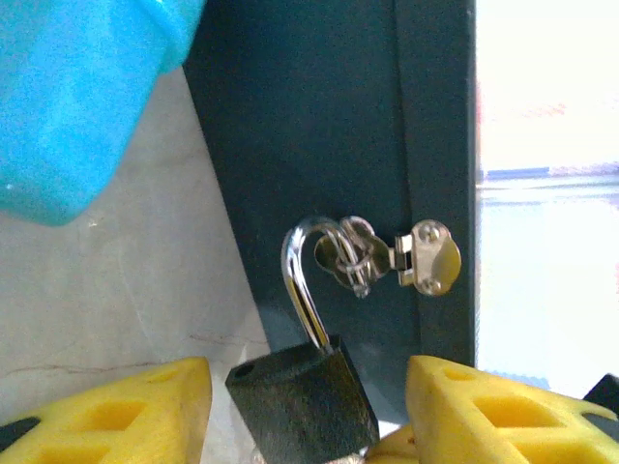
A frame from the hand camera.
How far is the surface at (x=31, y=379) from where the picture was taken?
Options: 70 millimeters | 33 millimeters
70 millimeters
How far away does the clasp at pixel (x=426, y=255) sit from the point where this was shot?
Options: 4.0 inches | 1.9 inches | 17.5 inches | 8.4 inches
4.0 inches
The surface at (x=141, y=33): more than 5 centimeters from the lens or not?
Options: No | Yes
Yes
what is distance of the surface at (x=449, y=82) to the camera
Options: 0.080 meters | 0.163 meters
0.080 meters
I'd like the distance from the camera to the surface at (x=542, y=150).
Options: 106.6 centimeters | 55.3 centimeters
55.3 centimeters
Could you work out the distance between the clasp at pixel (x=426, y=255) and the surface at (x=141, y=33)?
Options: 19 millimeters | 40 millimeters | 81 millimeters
81 millimeters
